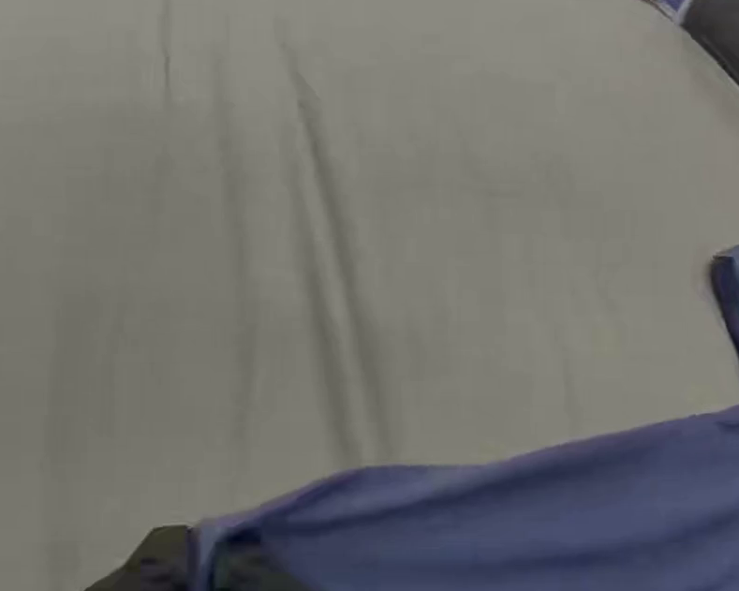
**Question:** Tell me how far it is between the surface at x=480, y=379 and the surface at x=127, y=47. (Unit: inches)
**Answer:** 12.0 inches

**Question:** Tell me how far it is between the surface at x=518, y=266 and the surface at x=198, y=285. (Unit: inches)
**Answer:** 7.3 inches

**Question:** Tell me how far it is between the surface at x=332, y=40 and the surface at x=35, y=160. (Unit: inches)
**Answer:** 10.0 inches

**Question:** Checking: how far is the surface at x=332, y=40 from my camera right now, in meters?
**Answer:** 0.393 meters

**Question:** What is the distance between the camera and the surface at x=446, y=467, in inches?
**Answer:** 8.9 inches

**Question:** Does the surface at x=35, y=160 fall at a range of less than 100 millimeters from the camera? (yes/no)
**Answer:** no

